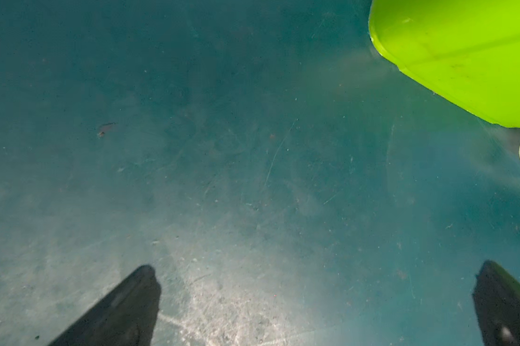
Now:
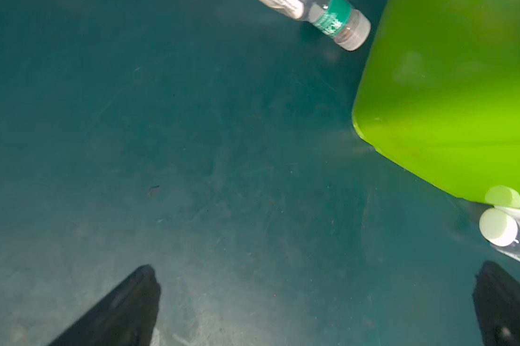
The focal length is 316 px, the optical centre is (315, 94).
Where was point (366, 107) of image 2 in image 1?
[390, 7]
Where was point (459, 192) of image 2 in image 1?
[496, 116]
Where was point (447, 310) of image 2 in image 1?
[484, 250]
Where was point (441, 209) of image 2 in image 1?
[475, 138]
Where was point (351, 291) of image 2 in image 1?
[379, 238]
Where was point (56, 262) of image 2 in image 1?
out of view
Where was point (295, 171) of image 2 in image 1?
[300, 98]
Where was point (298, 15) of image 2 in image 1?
out of view
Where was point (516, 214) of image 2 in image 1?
out of view
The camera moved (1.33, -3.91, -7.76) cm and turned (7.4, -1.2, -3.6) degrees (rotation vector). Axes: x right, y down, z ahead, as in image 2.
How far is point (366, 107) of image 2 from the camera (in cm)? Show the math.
Match in image 1: (390, 7)
Lens distortion: small, but non-square pixels can throw off triangulation
Estimated depth ≈ 34.4 cm
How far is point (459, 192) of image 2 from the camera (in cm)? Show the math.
Match in image 1: (496, 116)
Lens distortion: small, but non-square pixels can throw off triangulation
Estimated depth ≈ 39.8 cm
